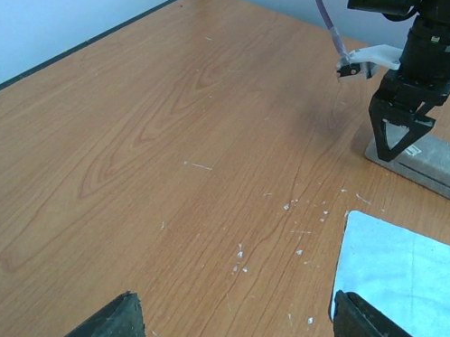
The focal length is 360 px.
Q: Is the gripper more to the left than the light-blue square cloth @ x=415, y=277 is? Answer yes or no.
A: yes
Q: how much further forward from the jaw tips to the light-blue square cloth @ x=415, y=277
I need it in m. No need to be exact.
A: roughly 0.21 m
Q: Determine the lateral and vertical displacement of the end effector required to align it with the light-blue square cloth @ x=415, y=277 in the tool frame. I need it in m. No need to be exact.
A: 0.18 m to the right / 0.16 m down
